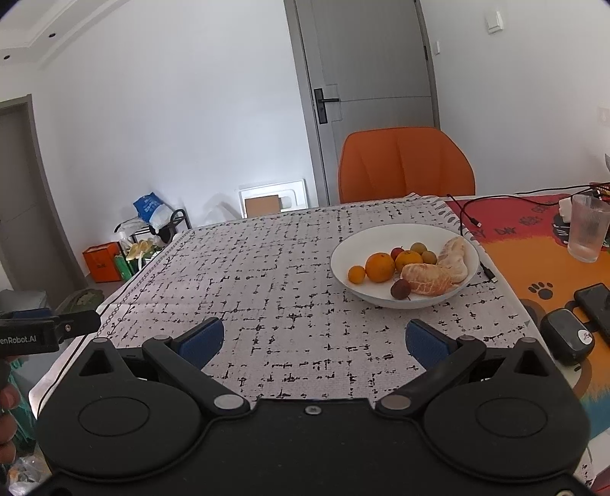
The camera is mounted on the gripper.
Please determine whether the surface at (441, 66) is closer to the camera than the surface at (328, 391).
Answer:
no
Please determine whether the surface at (152, 94) is closer to the camera than the surface at (294, 19).
Answer:
no
distance from the surface at (239, 38) to the surface at (150, 38) in meters? Round it. Reply in plain English.
Answer:
The real-world distance between the surface at (239, 38) and the surface at (150, 38) is approximately 0.7 meters.
